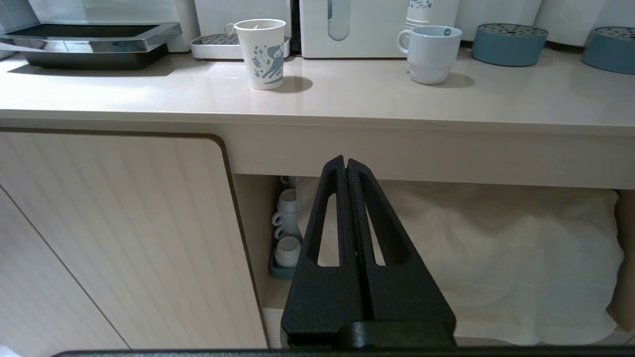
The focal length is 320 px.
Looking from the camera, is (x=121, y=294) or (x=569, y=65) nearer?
(x=569, y=65)

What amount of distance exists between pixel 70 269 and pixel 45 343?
48.4cm

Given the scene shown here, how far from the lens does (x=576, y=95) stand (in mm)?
482

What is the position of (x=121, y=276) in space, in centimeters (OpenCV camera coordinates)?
(-42.7, 21.1, 69.7)

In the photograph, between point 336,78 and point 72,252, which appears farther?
point 72,252

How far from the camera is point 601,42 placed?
0.57 metres

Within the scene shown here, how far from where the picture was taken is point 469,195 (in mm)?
741

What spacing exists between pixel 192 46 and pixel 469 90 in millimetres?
506

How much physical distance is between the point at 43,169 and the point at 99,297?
15.28 inches

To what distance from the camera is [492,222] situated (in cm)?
68.9

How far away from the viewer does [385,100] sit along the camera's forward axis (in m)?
0.47

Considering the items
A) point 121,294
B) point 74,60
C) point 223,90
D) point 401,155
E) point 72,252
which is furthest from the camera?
point 121,294

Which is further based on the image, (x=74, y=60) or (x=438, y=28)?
(x=74, y=60)

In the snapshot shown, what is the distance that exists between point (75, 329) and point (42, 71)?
69.8 cm

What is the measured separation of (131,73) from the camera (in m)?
0.58

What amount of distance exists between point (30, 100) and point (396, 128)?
1.805 ft

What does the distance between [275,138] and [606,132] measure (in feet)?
1.42

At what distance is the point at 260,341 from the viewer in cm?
81.5

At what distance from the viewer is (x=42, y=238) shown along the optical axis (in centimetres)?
64.1

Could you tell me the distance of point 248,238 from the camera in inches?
24.42

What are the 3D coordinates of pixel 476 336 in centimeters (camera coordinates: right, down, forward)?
(35.5, 35.3, 71.7)

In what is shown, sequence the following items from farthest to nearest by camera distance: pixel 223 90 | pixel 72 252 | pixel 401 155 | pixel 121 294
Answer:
1. pixel 121 294
2. pixel 72 252
3. pixel 223 90
4. pixel 401 155

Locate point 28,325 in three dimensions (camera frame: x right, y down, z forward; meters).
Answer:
(-0.812, 0.409, 0.899)
